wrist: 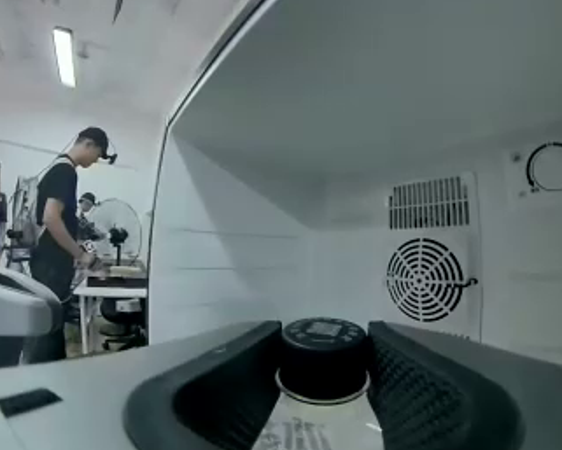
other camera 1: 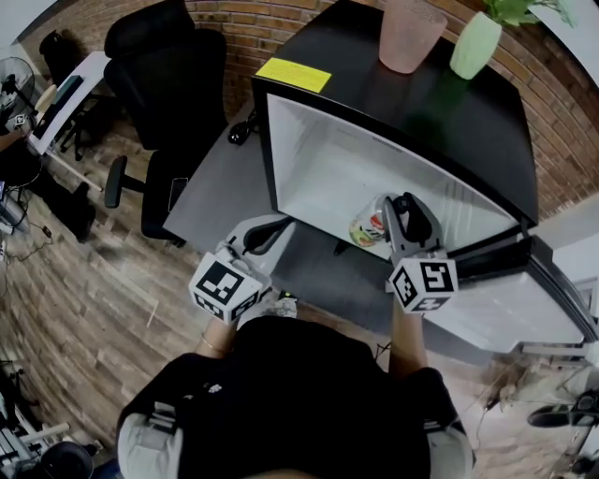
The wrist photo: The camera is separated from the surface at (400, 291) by 26 cm.
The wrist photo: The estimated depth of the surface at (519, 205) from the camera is 17 cm.
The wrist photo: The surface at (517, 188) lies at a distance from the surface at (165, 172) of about 34 cm.
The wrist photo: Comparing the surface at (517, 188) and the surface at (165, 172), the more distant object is the surface at (165, 172).
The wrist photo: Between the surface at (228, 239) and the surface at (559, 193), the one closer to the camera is the surface at (559, 193).
